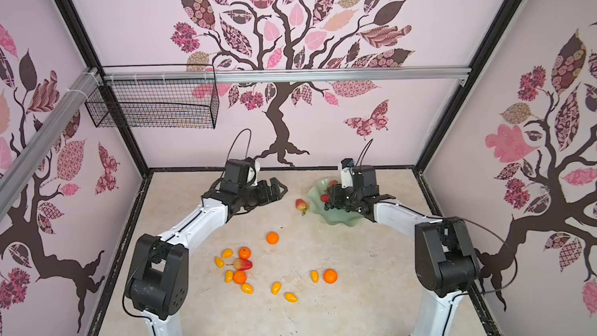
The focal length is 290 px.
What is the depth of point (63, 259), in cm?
79.4
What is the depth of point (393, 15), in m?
0.827
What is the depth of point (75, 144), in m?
0.841
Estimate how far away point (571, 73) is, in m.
0.650
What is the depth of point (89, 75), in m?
0.856
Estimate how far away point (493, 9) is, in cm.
81.6
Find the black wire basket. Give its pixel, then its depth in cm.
(151, 97), 95.8 cm
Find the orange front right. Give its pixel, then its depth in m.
(330, 275), 0.913 m
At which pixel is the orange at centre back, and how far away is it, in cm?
(272, 238), 99.4 cm
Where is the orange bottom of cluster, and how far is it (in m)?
(240, 277), 0.906 m
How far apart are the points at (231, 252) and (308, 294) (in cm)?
28.6
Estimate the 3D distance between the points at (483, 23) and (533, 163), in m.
0.441
